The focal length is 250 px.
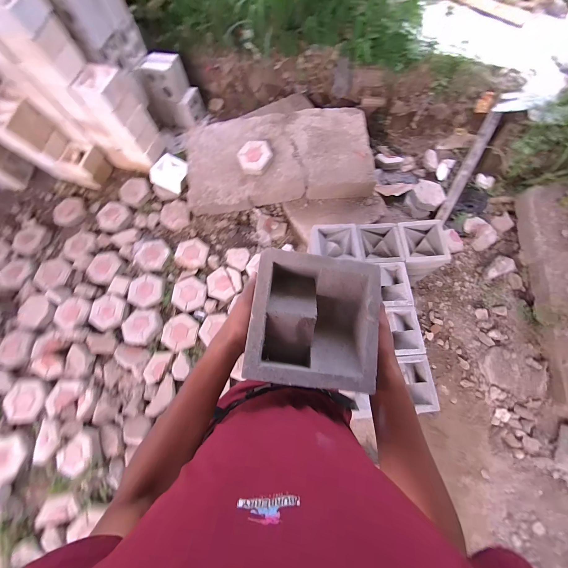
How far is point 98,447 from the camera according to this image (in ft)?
3.94

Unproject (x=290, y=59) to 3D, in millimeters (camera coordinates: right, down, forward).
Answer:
(49, -1648, 1821)

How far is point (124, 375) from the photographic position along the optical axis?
53.26 inches

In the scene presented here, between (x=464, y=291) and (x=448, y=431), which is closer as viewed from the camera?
(x=448, y=431)

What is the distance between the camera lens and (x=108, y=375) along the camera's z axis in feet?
4.42

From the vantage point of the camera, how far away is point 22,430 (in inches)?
49.61

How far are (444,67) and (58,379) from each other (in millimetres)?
2947

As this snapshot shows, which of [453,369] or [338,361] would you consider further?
[453,369]

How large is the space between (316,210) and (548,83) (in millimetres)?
1534

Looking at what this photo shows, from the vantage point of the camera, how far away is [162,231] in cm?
172.1

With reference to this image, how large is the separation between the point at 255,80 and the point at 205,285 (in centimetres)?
170.5

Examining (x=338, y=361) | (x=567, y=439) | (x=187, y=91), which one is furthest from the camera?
(x=187, y=91)

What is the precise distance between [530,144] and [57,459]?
2.93 metres

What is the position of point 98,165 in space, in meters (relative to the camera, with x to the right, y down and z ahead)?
(-1.360, -0.869, 1.814)

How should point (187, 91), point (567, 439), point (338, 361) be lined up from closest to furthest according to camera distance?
point (338, 361) → point (567, 439) → point (187, 91)

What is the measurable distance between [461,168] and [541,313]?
1.01 m

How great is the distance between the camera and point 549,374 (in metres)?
1.29

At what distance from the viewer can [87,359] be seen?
1366 millimetres

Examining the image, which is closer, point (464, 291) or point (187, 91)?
point (464, 291)

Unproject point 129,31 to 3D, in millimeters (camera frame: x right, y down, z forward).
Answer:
(-1010, -1654, 1626)

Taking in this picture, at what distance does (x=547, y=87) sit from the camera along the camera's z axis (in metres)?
1.47

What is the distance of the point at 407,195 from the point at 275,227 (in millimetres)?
924

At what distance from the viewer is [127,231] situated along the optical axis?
5.589ft
